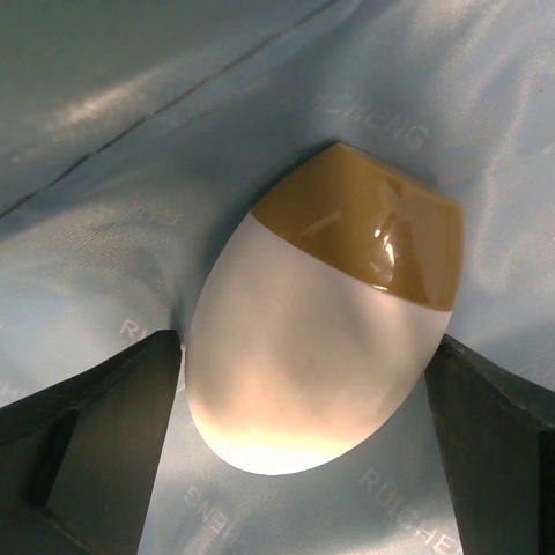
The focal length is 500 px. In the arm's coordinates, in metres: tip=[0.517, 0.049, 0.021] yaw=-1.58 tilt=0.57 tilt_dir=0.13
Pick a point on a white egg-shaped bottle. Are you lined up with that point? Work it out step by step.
White egg-shaped bottle: pixel (310, 313)
Going straight down, the gripper lands at: (298, 344)
Offset right in the image ≈ 0.006 m
Offset up in the image ≈ 0.019 m
Image right, in the arm's axes = (cos(yaw), sin(yaw)) = (cos(-1.58), sin(-1.58)) = (-0.009, -1.000)
Image up, in the arm's axes = (-sin(yaw), cos(yaw)) = (1.000, -0.009)
Move = offset right × image right + offset up × image up = 0.006 × (-0.009, -1.000) + 0.019 × (1.000, -0.009) = (0.019, -0.006) m
New position = tip + move = (0.517, 0.049) + (0.019, -0.006) = (0.536, 0.043) m
Length of the move = √(0.019² + (-0.006)²) = 0.01992 m
Lined up (within 0.02 m)? 0.01992 < 0.02, so yes
